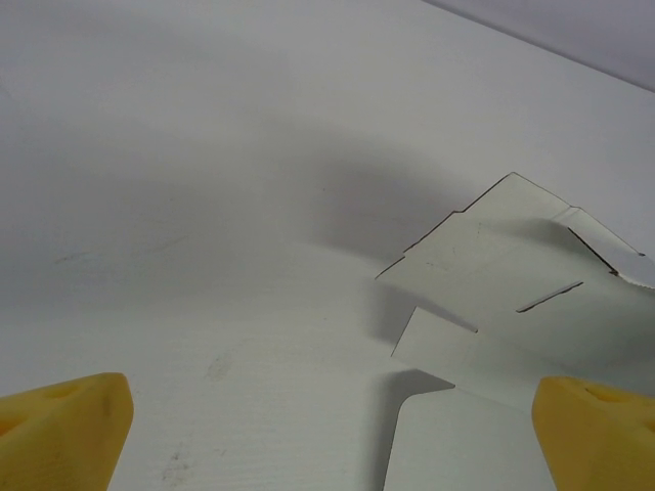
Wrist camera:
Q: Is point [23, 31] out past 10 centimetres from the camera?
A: Yes.
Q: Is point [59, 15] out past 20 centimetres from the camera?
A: Yes.
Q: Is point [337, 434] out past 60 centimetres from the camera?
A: No.
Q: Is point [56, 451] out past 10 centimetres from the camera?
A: No.
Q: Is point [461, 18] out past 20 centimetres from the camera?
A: Yes.
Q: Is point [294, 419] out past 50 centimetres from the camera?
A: No.
